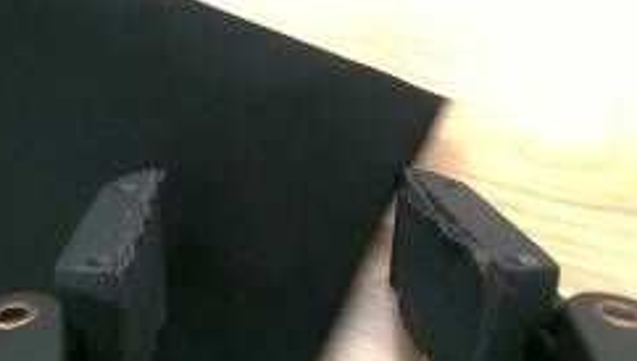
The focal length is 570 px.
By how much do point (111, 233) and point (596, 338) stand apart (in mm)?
61

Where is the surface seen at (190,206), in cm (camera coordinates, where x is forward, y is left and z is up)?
(12.6, 2.9, -0.6)

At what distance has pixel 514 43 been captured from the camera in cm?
14.6

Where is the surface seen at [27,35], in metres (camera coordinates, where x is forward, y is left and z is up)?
(0.165, 0.090, 0.045)

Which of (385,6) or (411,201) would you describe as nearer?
(411,201)

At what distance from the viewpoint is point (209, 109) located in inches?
5.54

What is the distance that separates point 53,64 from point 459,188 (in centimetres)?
12.6

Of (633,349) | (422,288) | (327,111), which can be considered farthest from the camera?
(327,111)

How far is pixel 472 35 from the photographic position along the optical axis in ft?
0.484

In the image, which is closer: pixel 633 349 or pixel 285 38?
pixel 633 349

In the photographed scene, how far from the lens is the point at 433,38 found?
0.147 metres

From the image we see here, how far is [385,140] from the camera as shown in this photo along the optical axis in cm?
12.3

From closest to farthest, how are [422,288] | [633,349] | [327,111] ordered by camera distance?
[633,349]
[422,288]
[327,111]

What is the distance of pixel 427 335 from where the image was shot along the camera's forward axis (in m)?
0.090

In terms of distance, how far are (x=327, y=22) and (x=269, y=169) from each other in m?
0.046

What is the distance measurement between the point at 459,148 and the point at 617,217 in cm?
3.3

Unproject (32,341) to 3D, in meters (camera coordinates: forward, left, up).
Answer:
(0.060, 0.032, -0.018)

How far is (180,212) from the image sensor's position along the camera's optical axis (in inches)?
4.90

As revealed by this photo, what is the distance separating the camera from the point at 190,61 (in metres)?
0.152

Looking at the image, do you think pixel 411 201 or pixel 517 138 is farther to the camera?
pixel 517 138

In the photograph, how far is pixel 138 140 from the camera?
14.2 centimetres
